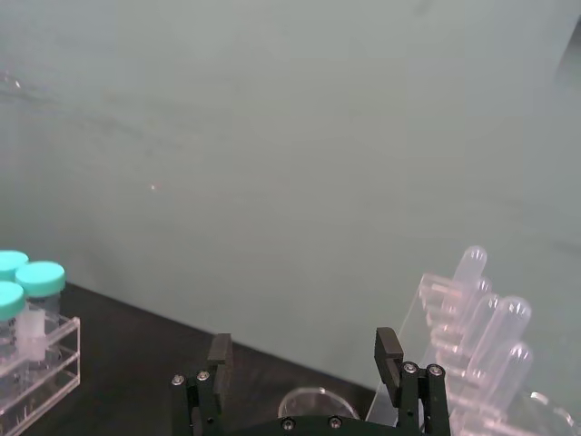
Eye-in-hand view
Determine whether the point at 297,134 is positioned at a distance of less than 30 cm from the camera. no
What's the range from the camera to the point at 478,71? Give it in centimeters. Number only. 52.3
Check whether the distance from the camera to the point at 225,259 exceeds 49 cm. yes
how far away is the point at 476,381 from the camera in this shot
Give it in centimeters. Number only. 16.7
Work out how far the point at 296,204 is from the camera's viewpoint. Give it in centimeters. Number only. 67.1
